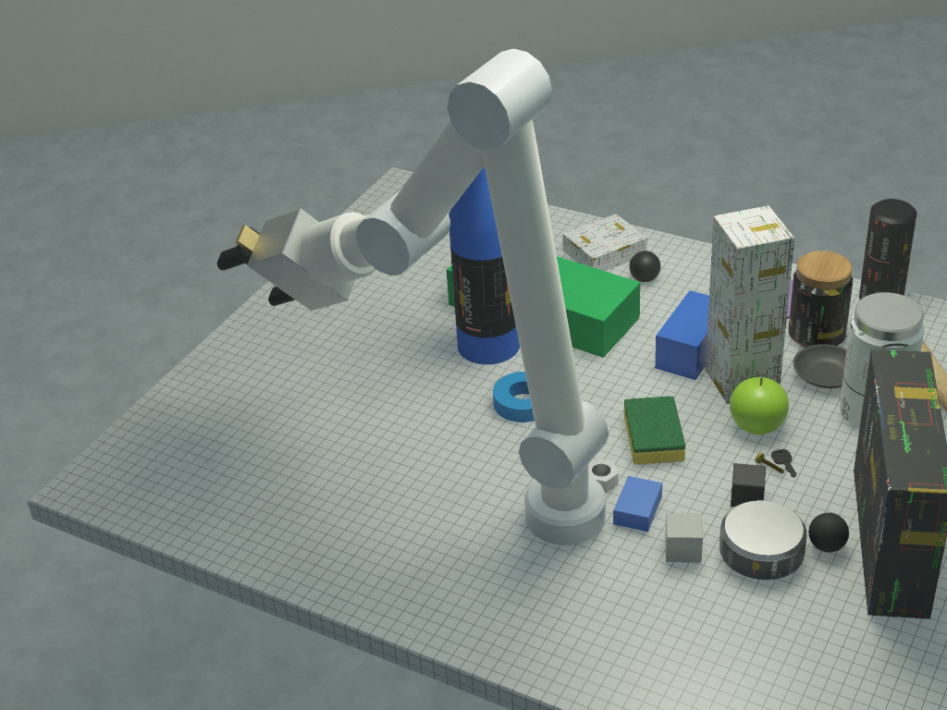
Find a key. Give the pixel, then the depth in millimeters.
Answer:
(783,459), 1607 millimeters

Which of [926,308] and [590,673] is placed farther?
[926,308]

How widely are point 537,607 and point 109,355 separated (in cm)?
197.2

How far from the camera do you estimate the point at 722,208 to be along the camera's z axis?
356.1 centimetres

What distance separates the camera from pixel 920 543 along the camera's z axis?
1364 millimetres

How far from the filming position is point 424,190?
137.0 centimetres

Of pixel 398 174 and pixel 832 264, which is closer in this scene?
pixel 832 264

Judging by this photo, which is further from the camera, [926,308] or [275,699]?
[275,699]

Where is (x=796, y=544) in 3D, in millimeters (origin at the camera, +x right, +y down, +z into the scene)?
(318, 186, 1463)

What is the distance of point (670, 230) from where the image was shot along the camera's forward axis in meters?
3.496

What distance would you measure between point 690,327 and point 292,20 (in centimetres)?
251.0

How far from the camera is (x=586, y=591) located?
4.838ft

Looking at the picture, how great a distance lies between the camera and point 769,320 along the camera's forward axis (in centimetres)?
163.0

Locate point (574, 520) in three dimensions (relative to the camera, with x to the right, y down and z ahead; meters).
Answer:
(0.103, 0.167, 1.505)

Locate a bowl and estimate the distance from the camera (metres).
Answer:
(821, 365), 1.730 metres

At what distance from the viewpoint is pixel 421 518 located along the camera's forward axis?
5.147 feet

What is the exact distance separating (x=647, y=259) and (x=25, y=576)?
1.433 m

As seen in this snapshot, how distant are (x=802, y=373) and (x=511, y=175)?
56.5 centimetres

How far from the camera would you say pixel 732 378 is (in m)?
1.668
